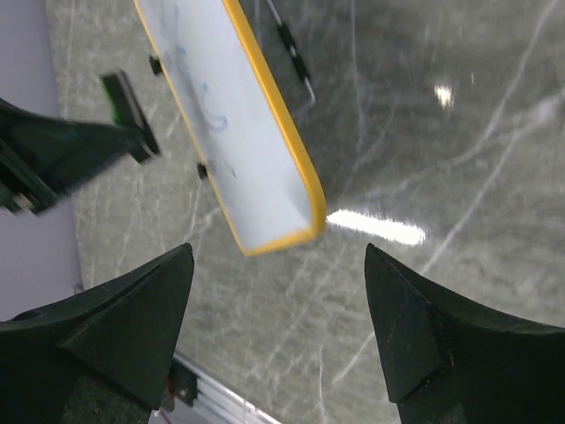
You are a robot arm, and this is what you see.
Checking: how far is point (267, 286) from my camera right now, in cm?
44.3
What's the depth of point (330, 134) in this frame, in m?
0.349
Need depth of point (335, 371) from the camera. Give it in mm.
413
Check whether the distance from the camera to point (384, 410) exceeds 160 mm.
Yes
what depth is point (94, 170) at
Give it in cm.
28.1
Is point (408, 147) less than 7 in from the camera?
No
